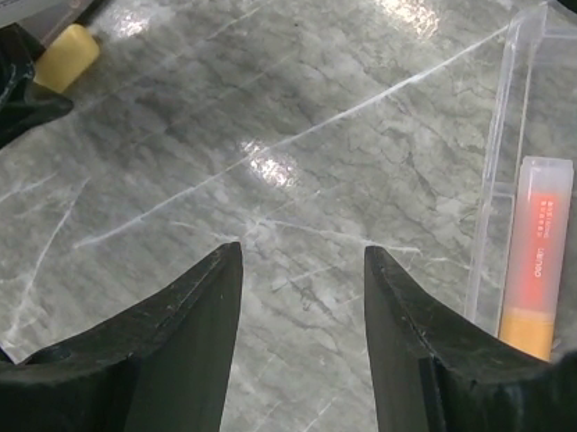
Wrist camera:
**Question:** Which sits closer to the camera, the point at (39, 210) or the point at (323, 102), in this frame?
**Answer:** The point at (323, 102)

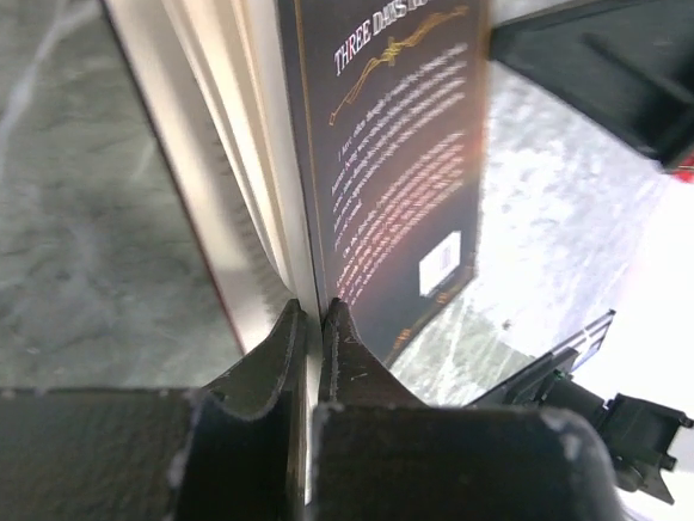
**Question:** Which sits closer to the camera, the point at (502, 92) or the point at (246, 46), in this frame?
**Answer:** The point at (246, 46)

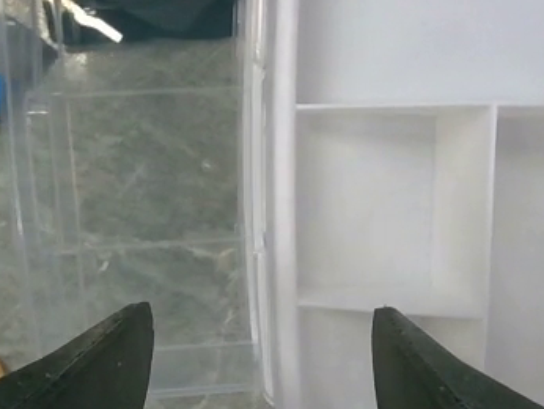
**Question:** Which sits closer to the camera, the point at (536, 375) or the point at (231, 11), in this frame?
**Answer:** The point at (536, 375)

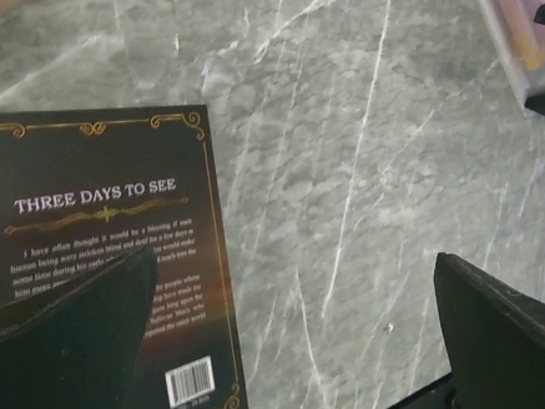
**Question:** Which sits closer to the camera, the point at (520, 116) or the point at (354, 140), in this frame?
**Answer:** The point at (354, 140)

